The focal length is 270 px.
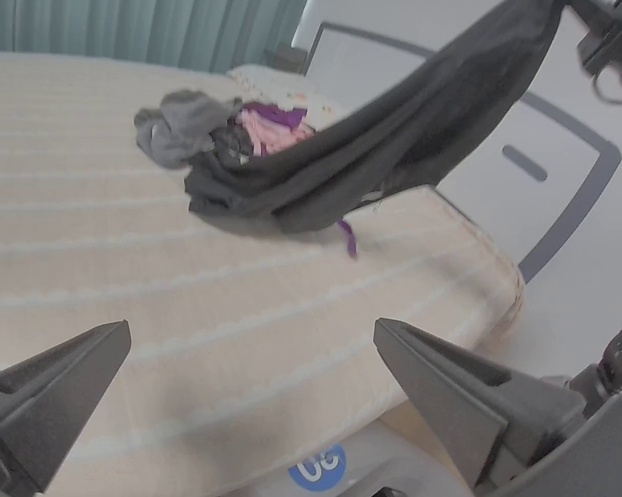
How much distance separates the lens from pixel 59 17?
63.3cm

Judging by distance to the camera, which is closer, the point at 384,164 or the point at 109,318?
the point at 109,318

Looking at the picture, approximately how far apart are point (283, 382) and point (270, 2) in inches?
74.53

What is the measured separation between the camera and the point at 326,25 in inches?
45.51

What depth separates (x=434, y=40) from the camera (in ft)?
2.569

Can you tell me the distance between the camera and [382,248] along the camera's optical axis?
1.753 ft

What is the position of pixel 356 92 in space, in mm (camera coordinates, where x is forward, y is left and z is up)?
(1091, -233, 691)

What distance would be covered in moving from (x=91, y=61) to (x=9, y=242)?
1063 mm

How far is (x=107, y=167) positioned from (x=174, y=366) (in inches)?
13.77

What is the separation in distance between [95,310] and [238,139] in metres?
0.485

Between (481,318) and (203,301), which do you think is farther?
(481,318)

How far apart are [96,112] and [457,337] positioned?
0.890 meters

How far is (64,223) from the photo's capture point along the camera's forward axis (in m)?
0.250

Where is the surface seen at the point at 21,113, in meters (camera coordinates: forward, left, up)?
(0.314, 0.631, 0.273)

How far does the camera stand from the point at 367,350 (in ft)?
1.141

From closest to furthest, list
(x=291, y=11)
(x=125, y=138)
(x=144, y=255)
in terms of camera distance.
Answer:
(x=144, y=255) < (x=125, y=138) < (x=291, y=11)

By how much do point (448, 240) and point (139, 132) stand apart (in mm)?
789

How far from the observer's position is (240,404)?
23.6 centimetres

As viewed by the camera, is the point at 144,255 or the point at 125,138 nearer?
the point at 144,255

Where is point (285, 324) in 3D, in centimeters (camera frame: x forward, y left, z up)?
(32.3, 2.9, -9.3)

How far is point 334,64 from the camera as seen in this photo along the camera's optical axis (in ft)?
3.804

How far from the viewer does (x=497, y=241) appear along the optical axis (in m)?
0.768

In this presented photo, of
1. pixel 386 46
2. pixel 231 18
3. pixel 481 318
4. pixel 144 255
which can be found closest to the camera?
pixel 144 255
